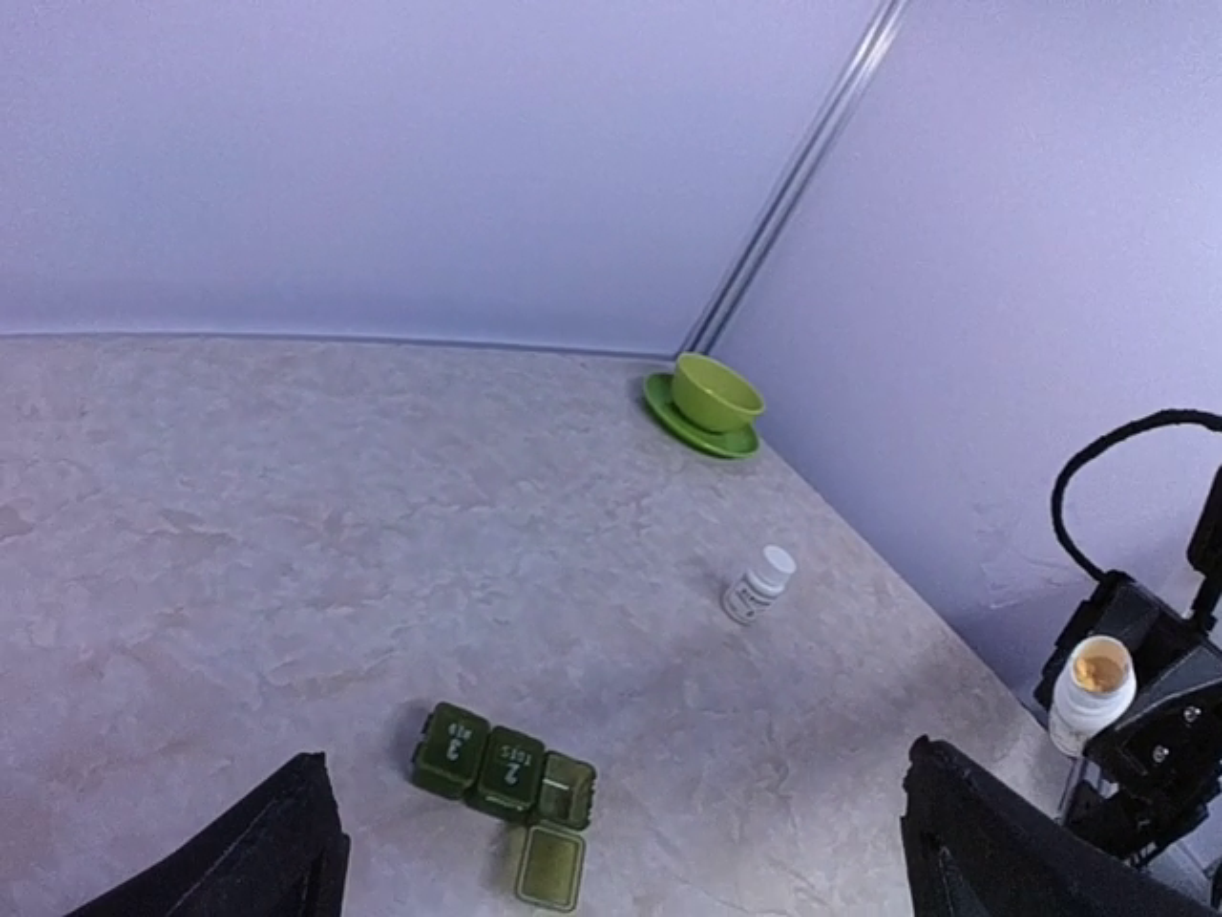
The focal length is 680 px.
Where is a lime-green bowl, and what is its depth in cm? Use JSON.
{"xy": [697, 392], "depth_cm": 71.6}
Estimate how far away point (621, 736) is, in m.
0.368
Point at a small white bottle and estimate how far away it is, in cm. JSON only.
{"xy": [760, 583], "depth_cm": 48.9}
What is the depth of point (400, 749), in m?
0.299
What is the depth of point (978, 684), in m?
0.594
